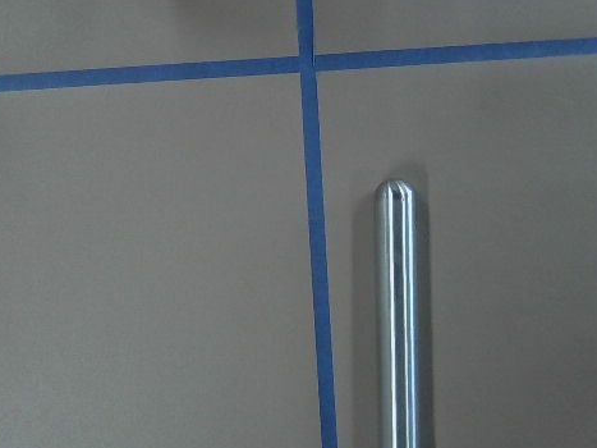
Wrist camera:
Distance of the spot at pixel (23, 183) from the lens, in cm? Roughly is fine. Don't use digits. Thirty-six centimetres
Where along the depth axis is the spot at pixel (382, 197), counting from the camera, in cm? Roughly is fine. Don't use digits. Thirty-five centimetres
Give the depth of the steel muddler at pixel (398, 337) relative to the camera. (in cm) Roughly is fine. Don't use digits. Thirty-six centimetres
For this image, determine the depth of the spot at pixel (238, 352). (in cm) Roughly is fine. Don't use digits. Thirty-seven centimetres
